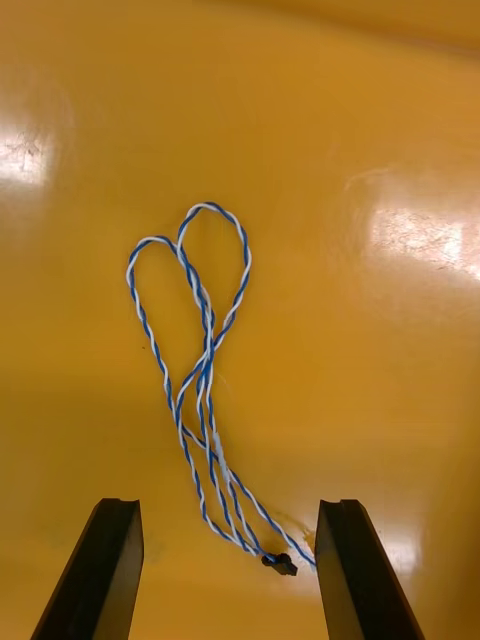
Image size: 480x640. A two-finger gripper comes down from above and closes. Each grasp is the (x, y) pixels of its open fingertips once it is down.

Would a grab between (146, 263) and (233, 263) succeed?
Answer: Yes

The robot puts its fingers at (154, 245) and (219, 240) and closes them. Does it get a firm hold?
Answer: Yes

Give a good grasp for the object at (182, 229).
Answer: [[148, 261], [227, 255]]

